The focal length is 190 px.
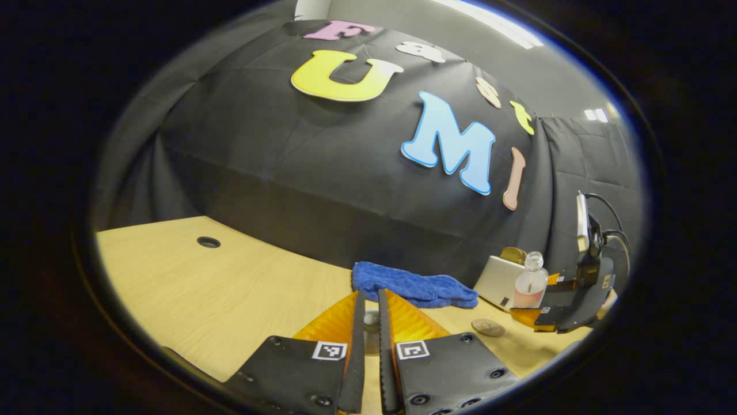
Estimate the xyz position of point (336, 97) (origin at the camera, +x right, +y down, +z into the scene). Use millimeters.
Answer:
(-93, -372, 416)

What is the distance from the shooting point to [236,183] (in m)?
0.389

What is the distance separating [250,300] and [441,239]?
1.669 feet

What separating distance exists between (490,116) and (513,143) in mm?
182

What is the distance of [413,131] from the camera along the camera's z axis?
0.491 metres

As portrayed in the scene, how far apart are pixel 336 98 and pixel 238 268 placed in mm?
523

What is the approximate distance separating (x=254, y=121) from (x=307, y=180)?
0.261 meters

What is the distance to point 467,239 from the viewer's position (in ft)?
1.786

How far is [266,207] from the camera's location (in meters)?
0.417

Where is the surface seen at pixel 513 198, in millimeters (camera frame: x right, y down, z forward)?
(609, -72, 600)

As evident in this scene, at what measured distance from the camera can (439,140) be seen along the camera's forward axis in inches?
19.94

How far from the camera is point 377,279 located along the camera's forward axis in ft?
1.224

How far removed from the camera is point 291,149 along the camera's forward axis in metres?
0.413

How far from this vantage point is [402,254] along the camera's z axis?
0.500 m

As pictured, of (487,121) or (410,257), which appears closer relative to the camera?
(410,257)

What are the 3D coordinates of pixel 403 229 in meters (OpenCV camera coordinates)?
(0.093, 0.050, 0.495)

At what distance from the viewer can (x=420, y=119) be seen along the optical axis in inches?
19.53

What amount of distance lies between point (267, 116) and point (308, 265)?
46.1cm

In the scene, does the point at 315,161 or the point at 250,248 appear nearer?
the point at 250,248

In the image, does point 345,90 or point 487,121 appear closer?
point 345,90

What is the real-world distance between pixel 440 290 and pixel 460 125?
60.3 cm
